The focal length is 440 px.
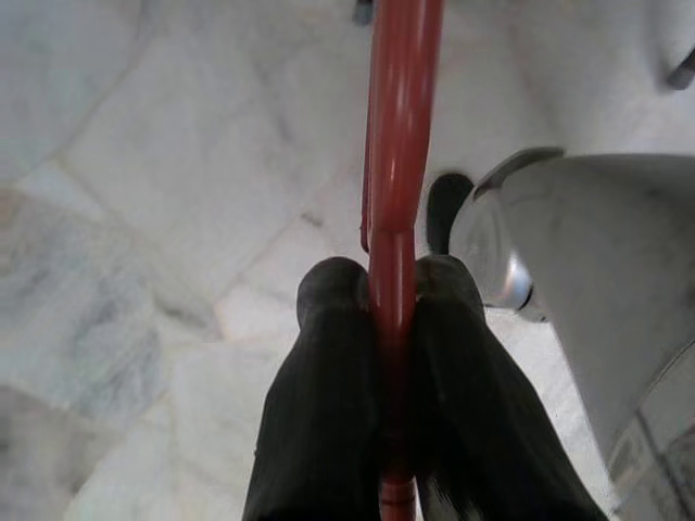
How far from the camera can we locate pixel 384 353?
70 mm

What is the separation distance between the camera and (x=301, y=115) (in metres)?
0.578

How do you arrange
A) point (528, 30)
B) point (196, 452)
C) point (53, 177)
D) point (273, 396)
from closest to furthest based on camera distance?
point (273, 396)
point (528, 30)
point (53, 177)
point (196, 452)

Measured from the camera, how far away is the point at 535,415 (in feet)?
0.199

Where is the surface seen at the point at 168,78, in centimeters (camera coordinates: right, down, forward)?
(-24.3, -24.6, 57.9)

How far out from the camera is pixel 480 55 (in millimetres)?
554

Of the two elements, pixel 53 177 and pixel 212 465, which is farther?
pixel 212 465

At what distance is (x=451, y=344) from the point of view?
0.063 metres

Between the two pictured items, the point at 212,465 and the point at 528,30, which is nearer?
the point at 528,30

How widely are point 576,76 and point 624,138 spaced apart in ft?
0.335

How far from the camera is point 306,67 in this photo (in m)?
0.565

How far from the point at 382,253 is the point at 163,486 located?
812mm

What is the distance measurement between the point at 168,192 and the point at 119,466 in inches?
18.24

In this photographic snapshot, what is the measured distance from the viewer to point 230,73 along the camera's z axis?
57.3 centimetres

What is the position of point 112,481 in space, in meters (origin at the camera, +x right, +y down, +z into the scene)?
(-0.397, 0.362, 0.724)

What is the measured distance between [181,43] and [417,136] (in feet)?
2.031

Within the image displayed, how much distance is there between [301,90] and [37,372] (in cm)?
60.3

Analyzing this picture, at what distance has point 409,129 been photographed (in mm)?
62

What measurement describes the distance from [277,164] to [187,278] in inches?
8.47

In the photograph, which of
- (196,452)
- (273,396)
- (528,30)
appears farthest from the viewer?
(196,452)

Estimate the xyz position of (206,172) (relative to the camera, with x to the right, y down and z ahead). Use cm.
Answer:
(-19.8, -12.6, 60.1)

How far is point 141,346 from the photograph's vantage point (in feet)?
2.197
